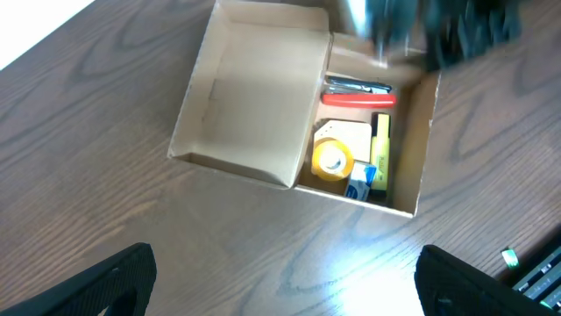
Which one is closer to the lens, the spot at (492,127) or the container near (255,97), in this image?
the container near (255,97)
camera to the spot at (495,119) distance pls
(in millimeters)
410 mm
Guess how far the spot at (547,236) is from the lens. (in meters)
0.383 m
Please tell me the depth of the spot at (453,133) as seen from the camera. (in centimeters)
41.1 cm
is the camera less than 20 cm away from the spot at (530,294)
no
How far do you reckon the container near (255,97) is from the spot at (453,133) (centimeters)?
29.3 cm
